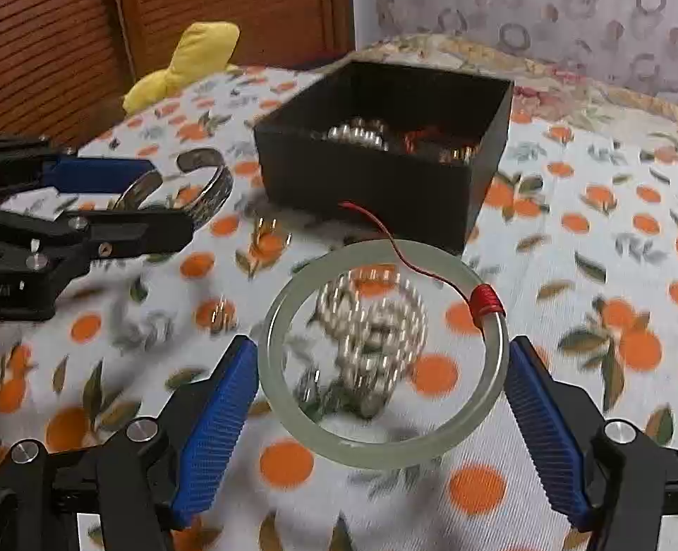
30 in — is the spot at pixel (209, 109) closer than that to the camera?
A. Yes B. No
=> A
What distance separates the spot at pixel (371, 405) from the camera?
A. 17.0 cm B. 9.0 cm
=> A
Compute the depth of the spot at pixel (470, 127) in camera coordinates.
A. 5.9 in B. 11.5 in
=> B
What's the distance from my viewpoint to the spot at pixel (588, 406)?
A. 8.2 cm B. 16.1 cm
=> A
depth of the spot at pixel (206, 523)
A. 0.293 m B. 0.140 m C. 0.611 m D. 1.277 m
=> B
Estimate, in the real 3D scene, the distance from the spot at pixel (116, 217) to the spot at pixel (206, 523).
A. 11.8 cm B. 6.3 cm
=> A
